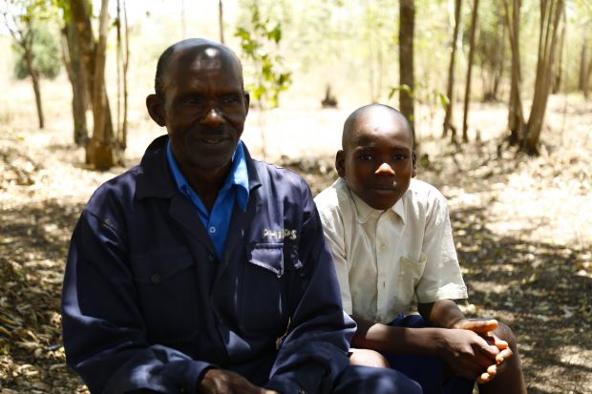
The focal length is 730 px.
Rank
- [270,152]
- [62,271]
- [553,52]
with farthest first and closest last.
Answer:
[270,152] > [553,52] > [62,271]

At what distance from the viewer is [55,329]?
13.8ft

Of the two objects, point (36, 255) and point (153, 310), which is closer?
point (153, 310)

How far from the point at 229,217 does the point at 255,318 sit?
31 cm

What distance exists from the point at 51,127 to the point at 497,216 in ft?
43.5

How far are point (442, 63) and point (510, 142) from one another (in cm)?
1227

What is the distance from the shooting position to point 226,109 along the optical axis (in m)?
2.18

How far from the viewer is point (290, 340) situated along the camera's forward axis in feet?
7.22

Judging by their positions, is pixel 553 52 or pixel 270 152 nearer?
pixel 553 52

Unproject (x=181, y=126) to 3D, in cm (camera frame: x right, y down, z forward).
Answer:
(-34, -21, 216)

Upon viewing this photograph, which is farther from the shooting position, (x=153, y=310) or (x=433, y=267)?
(x=433, y=267)

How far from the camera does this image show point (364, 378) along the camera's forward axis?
208 cm

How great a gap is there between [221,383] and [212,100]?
809 mm

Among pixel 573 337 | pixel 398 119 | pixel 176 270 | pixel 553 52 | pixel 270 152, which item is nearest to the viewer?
pixel 176 270

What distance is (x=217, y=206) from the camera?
2.22m

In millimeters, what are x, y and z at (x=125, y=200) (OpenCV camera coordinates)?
(-491, 11, 2113)

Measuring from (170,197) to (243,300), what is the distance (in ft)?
1.21

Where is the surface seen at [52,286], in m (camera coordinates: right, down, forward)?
(-1.61, 0.59, 4.86)

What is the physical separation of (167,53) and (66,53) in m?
17.5

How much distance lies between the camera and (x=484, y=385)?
245 centimetres

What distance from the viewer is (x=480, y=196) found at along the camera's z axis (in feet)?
27.8

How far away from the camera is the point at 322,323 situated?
221cm

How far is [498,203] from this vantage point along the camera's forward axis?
26.5 feet
